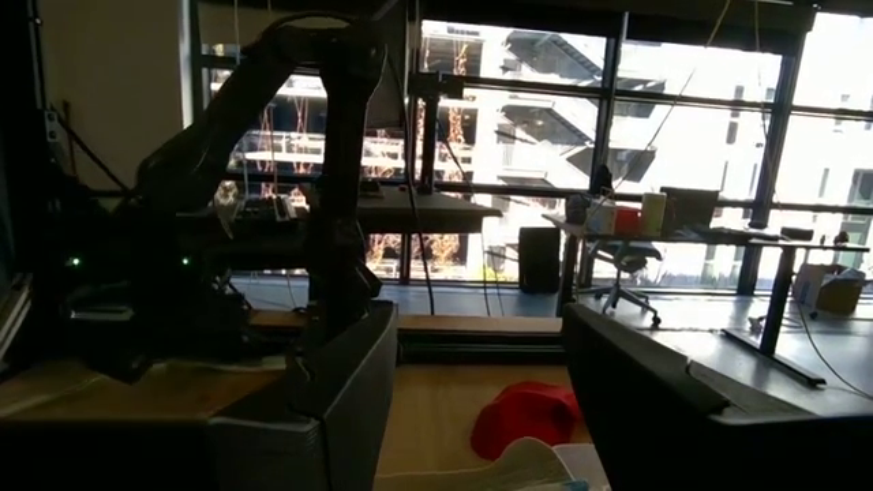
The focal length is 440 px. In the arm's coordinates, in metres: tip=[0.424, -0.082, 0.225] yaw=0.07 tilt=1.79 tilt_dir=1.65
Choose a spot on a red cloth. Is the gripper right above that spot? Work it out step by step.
Red cloth: at (535, 411)
Going straight down, the gripper lands: below the image
Offset right in the image ≈ 0.095 m
Offset up in the image ≈ 0.314 m
Image right, in the arm's axes = (cos(yaw), sin(yaw)) = (cos(0.07), sin(0.07)) = (0.998, 0.070)
Image up, in the arm's axes = (-sin(yaw), cos(yaw)) = (-0.070, 0.998)
Move = offset right · image right + offset up · image up = 0.095 · (0.998, 0.070) + 0.314 · (-0.070, 0.998) = (0.073, 0.320) m
New position = tip + move = (0.424, -0.082) + (0.073, 0.320) = (0.497, 0.238) m
Distance to move = √(0.073² + 0.320²) = 0.328 m
Lined up (within 0.02 m)? 0.328 ≥ 0.02, so no
